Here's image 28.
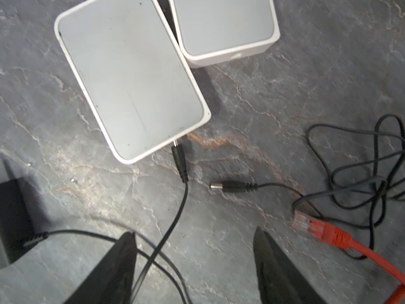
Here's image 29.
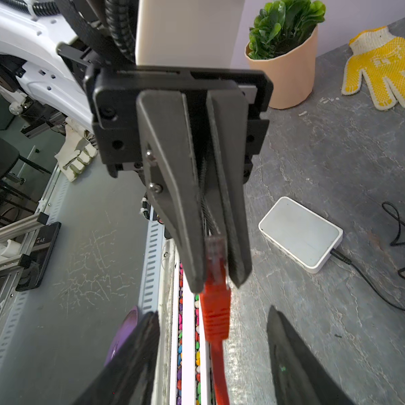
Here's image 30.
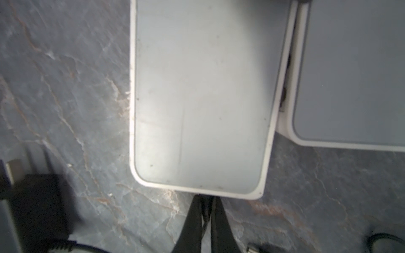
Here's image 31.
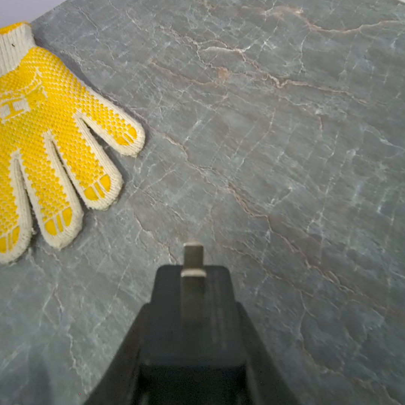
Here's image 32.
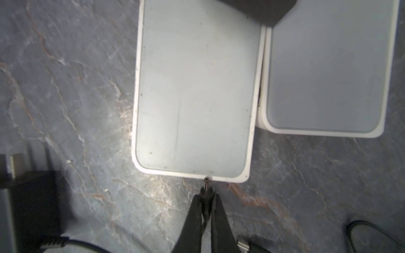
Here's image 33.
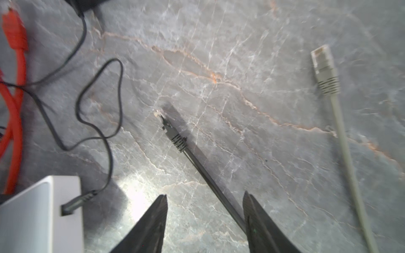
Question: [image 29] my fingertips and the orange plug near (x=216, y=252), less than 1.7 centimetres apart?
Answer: no

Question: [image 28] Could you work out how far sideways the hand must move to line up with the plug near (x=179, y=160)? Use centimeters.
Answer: The lateral offset of the plug near (x=179, y=160) from the gripper fingertips is 0.9 centimetres to the left.

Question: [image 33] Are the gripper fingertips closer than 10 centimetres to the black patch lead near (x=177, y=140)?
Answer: yes

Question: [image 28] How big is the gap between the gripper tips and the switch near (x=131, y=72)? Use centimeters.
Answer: From the fingertips, the distance to the switch near (x=131, y=72) comes to 10.4 centimetres.

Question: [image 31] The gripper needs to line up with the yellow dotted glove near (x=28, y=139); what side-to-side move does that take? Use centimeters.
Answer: The horizontal offset in the image from the tool tip to the yellow dotted glove near (x=28, y=139) is 12.6 centimetres to the left.

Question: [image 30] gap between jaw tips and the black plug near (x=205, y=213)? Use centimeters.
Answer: The Euclidean distance from the gripper fingertips to the black plug near (x=205, y=213) is 2.0 centimetres.

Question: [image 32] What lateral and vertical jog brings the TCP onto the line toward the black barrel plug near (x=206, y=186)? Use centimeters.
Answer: For a straight-on approach to the black barrel plug near (x=206, y=186), shift the end effector 0.3 centimetres to the right and 0.7 centimetres up.

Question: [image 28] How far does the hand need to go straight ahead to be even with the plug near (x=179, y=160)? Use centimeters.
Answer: Projected onto the approach axis, the distance from the fingertips to the plug near (x=179, y=160) comes to 7.0 centimetres.

